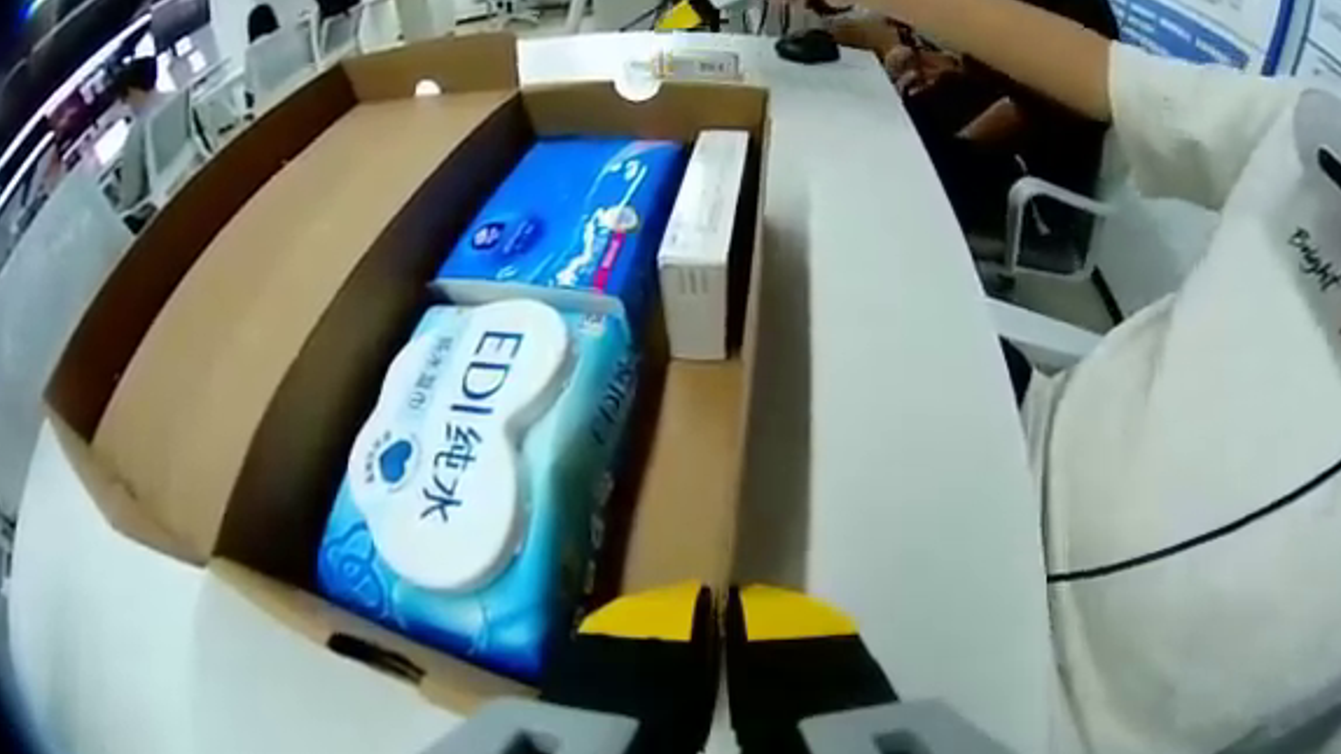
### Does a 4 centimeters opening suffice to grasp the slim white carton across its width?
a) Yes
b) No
a

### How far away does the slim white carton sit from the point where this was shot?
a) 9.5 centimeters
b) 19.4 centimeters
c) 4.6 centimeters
b

